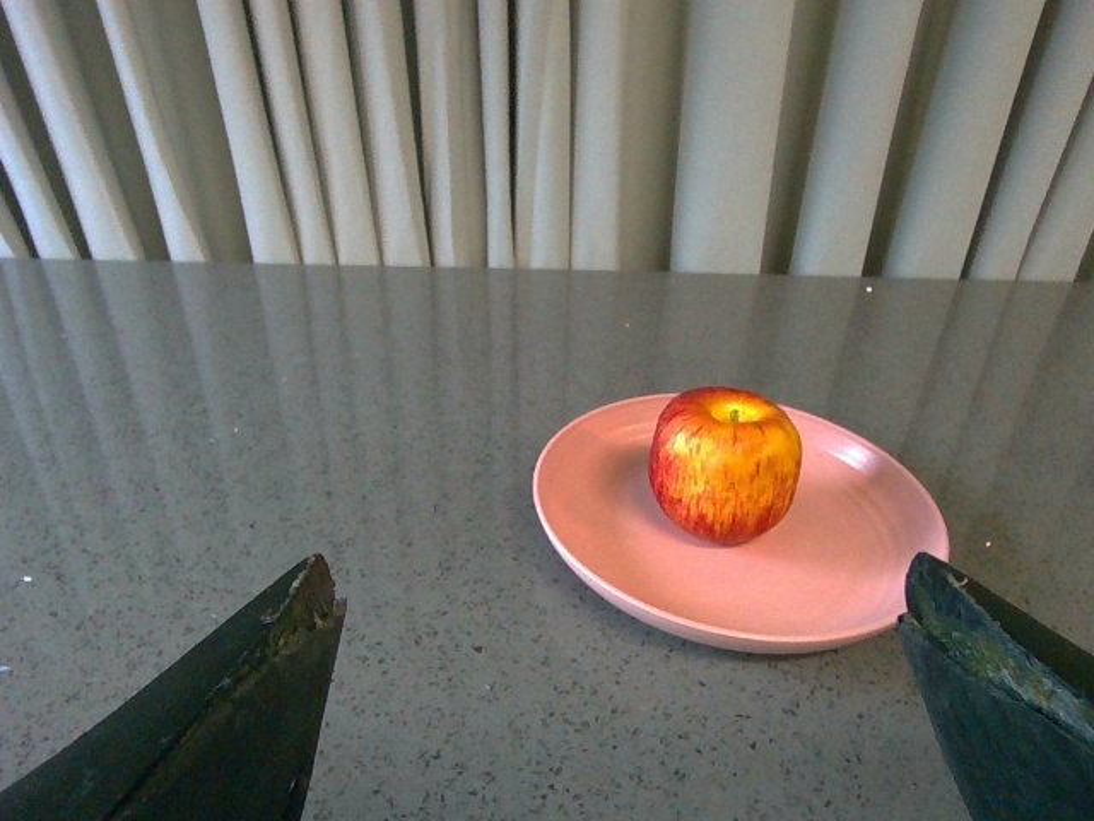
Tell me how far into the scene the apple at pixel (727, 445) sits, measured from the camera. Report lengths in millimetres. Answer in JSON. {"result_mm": 302}
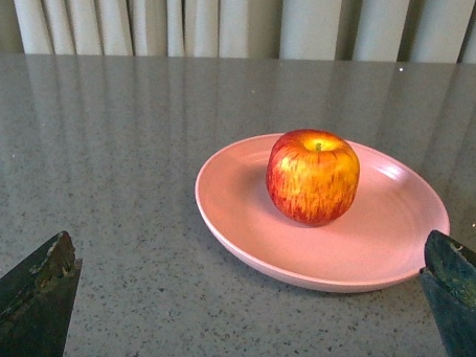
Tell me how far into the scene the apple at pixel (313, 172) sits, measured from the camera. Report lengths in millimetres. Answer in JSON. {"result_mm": 300}
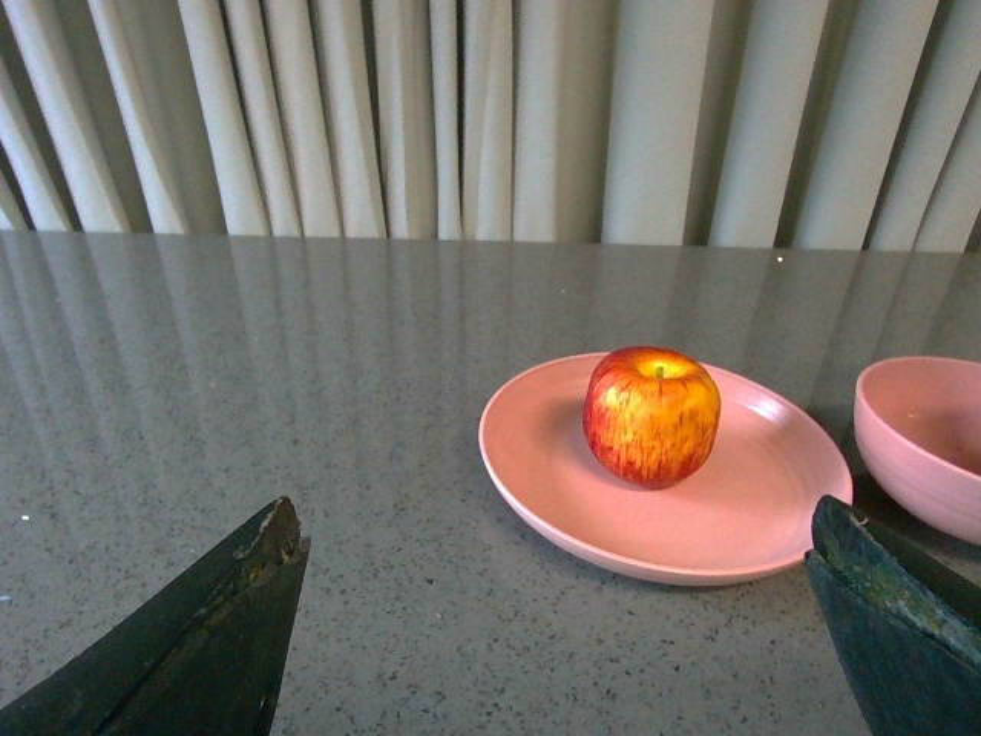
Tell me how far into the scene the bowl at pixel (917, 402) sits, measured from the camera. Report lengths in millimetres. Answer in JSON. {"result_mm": 362}
